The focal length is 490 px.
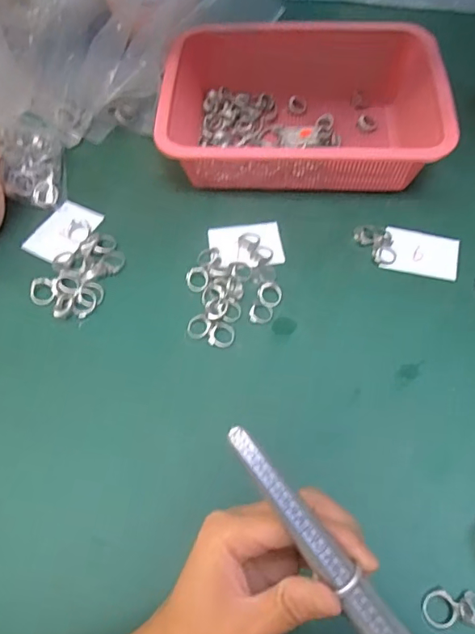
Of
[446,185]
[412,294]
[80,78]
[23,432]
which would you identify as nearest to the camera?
[23,432]

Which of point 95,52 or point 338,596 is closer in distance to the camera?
point 338,596

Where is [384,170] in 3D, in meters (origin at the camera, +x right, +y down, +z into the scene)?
(0.157, -0.156, 0.525)

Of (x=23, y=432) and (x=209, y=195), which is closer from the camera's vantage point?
(x=23, y=432)

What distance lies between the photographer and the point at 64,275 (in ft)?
1.643

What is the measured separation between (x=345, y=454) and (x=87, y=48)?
558 millimetres

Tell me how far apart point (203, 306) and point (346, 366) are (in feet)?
0.483

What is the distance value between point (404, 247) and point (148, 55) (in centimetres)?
37.6

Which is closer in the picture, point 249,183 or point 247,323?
point 247,323

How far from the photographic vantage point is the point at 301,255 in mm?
515

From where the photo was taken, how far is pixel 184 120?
56.6 cm

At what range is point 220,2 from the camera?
0.611 meters

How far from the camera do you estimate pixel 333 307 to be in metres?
0.479

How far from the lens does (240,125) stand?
60.7 centimetres

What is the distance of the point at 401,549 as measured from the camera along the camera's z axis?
383mm

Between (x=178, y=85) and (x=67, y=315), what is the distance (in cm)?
29.1

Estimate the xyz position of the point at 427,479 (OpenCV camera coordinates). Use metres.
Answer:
(0.156, 0.133, 0.405)

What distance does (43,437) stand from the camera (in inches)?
17.03

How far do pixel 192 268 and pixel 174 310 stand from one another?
1.86 inches

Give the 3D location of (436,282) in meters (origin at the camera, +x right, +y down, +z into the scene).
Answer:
(0.199, -0.034, 0.495)

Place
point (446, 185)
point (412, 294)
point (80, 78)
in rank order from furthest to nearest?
point (80, 78) → point (446, 185) → point (412, 294)

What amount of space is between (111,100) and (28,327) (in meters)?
0.314

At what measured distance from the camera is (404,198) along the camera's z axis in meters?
0.559
